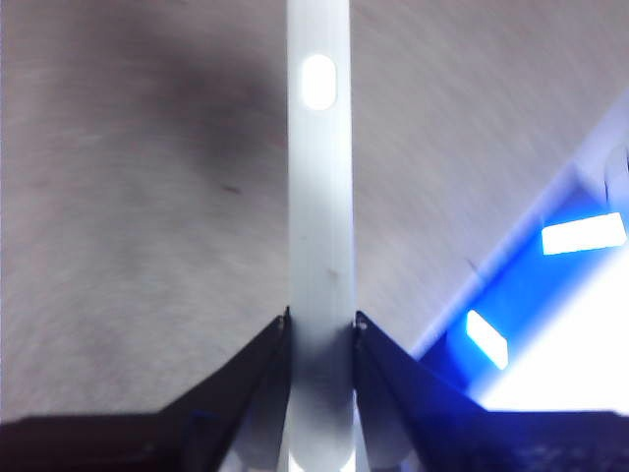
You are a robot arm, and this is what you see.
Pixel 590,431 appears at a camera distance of 0.054 m.
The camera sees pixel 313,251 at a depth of 0.115 m.
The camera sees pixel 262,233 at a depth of 0.281 m.
